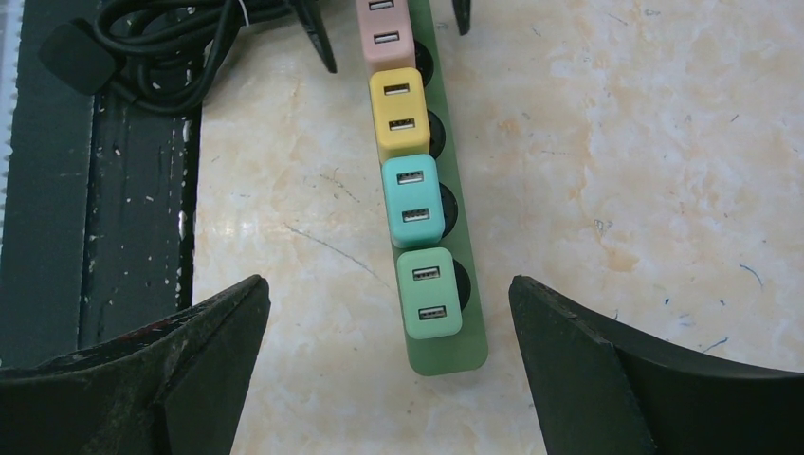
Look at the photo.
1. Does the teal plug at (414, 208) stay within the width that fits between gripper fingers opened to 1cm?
No
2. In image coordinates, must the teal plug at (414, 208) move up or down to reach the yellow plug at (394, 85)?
up
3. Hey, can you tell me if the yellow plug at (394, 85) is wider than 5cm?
No
